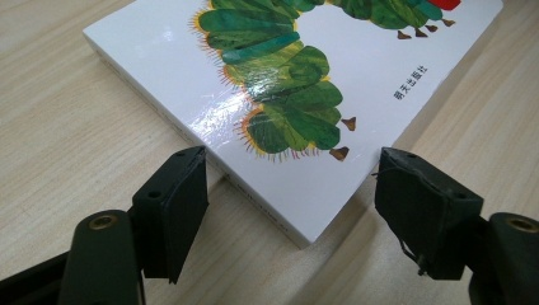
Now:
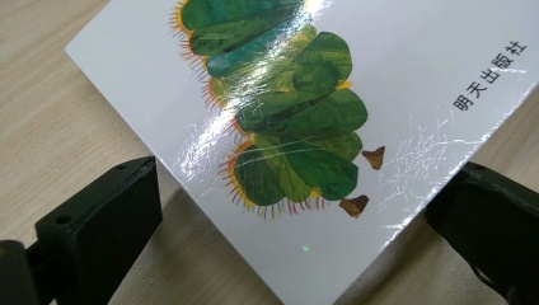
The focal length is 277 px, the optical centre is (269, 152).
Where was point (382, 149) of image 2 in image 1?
[354, 118]
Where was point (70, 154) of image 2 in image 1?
[73, 136]
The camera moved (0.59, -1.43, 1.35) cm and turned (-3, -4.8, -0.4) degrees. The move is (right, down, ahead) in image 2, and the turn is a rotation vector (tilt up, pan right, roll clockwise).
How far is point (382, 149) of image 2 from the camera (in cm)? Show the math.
In image 1: (354, 118)
Lens distortion: small
With the camera's turn undone = (354, 118) rotated by (3, 4.8, 0.4) degrees = (381, 103)
Shift in y = 103 - 149 = -46 px
Pixels from centre = 103 - 152 = -49 px
Depth = (focal length * move down - pixels from centre * move ahead) / shift = (277 * (-1.43) - (-49) * 1.35) / (-46) = (-396.11 - (-66.15)) / (-46) = -329.96 / (-46) = 7.2 cm
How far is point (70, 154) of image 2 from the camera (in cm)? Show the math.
In image 1: (73, 136)
Lens distortion: small
With the camera's turn undone = (73, 136) rotated by (3, 4.8, 0.4) degrees = (105, 121)
Shift in x = 105 - 70 = 35 px
Pixels from centre = 105 - 269 = -164 px
Depth = (focal length * move right - pixels from centre * move ahead) / shift = (277 * 0.59 - (-164) * 1.35) / 35 = (163.43 - (-221.4)) / 35 = 384.83 / 35 = 11.0 cm
